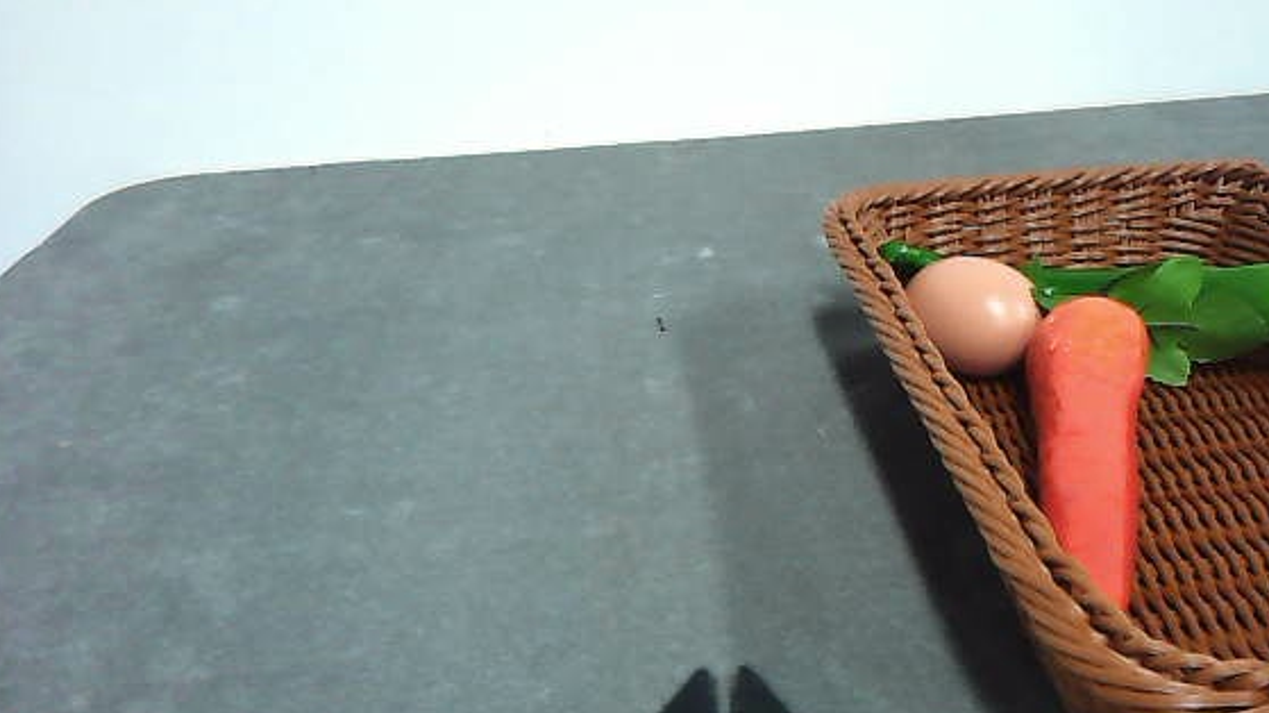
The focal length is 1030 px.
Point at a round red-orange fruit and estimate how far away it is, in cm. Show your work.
Pixel: (975, 312)
Edge pixels: (949, 257), (1013, 367)
Size in the image = sqrt((1013 - 949)^2 + (367 - 257)^2) = 127 px
True size ≈ 5.0 cm
Depth = focal length * true size / size in the image = 1030 * 5.0 / 127 = 40.6 cm
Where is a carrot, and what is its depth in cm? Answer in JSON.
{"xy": [1088, 437], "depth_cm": 30.6}
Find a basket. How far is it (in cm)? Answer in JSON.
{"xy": [981, 518], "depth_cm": 24.6}
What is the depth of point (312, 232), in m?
0.587
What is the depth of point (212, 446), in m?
0.397
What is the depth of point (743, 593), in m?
0.315
